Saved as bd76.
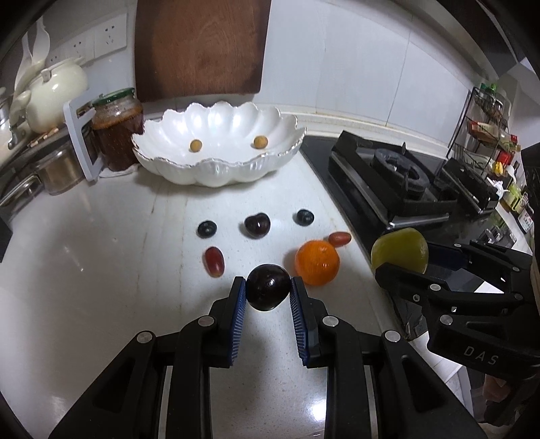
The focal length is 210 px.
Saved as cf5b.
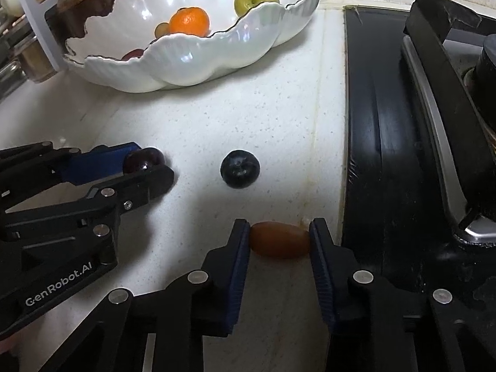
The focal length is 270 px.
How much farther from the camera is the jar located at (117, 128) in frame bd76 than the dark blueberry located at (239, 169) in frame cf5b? 9.7 centimeters
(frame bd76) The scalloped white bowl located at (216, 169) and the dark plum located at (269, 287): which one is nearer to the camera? the dark plum
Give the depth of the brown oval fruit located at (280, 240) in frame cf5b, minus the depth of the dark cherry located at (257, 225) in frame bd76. -10.6 centimeters
